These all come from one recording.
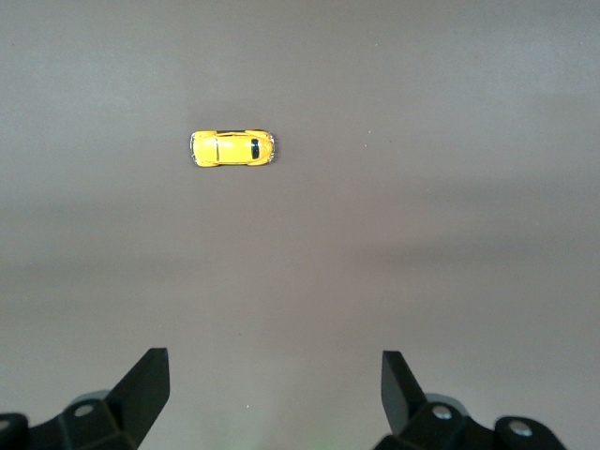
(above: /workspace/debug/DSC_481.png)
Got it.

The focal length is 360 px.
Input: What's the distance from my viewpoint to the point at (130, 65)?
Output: 47.2 centimeters
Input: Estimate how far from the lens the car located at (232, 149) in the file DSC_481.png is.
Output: 46.8 centimeters
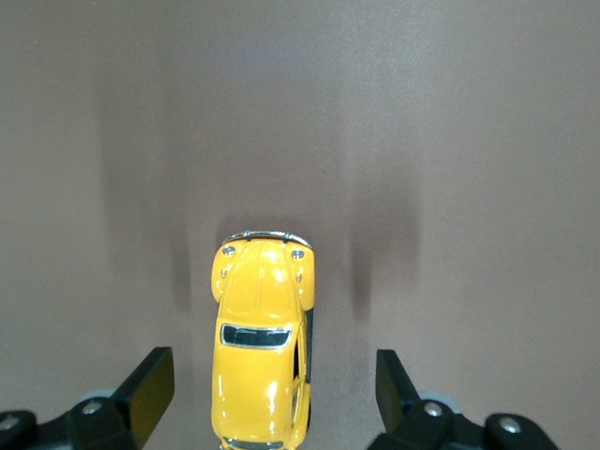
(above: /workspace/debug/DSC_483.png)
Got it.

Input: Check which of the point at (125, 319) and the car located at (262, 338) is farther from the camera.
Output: the point at (125, 319)
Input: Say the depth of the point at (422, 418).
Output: 10.1 centimeters
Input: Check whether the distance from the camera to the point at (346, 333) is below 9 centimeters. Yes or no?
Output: no
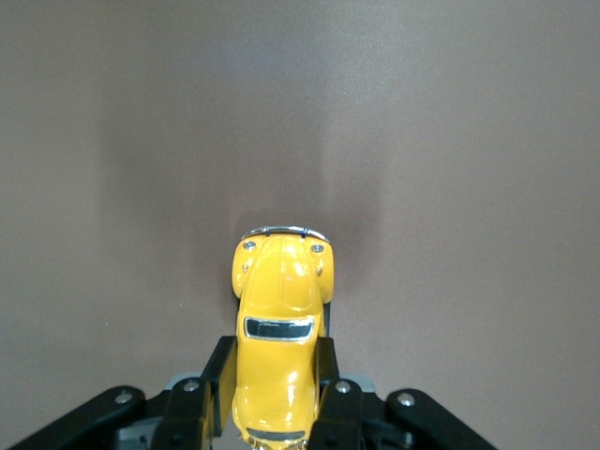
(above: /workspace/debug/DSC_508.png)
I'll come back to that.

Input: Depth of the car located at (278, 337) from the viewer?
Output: 15.3 centimeters
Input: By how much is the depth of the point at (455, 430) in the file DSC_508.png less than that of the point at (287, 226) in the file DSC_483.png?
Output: 8.2 centimeters
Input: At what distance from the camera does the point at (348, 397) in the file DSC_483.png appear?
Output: 18.4 centimeters
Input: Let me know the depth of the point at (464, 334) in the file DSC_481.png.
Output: 57.1 centimeters
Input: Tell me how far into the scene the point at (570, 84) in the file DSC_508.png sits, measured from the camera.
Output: 17.3 centimeters
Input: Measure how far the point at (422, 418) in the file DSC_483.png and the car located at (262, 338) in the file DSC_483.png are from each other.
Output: 7.4 centimeters
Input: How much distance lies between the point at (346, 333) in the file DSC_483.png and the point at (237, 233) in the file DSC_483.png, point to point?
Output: 7.3 centimeters
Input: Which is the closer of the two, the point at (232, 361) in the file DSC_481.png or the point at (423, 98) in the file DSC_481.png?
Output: the point at (423, 98) in the file DSC_481.png
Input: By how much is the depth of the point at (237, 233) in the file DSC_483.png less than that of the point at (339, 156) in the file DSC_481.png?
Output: 32.3 centimeters
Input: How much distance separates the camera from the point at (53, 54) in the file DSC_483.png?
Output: 17.3 centimeters
